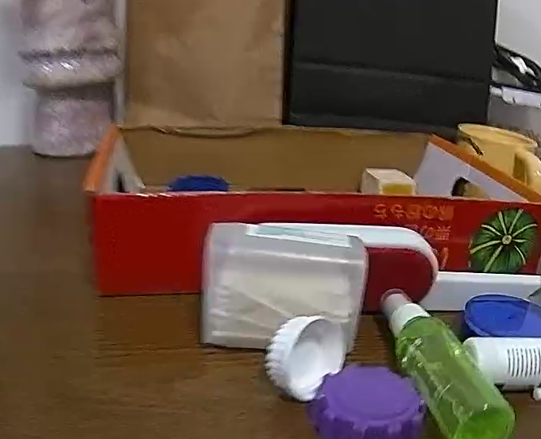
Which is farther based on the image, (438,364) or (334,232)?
(334,232)

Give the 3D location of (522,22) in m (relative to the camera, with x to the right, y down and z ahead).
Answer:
(0.371, -0.307, 0.799)

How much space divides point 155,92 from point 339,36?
24.7cm

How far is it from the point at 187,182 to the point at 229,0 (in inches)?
12.02

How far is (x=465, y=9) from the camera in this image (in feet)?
2.245

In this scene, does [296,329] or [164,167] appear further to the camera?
[164,167]

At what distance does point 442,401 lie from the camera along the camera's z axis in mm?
256

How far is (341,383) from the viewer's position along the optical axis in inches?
10.69

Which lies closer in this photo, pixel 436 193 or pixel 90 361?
pixel 90 361

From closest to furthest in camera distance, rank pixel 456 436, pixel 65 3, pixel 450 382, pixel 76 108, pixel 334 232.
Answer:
pixel 456 436 → pixel 450 382 → pixel 334 232 → pixel 65 3 → pixel 76 108

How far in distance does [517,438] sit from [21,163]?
640 millimetres

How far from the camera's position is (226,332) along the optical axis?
0.314 meters

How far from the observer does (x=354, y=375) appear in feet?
0.918

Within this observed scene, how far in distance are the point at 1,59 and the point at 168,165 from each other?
407 mm

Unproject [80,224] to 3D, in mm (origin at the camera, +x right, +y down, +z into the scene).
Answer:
(-164, 1, 499)

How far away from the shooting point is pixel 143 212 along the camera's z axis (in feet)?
1.176

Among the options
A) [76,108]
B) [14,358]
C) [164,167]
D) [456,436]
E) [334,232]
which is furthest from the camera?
[76,108]

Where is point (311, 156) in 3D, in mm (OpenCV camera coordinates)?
(42, -65, 604)

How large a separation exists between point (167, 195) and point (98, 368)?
114 mm

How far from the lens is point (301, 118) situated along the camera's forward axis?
28.68 inches

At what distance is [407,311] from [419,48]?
47.2 cm

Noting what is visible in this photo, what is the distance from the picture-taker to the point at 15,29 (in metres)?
0.780

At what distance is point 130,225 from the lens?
0.361 m
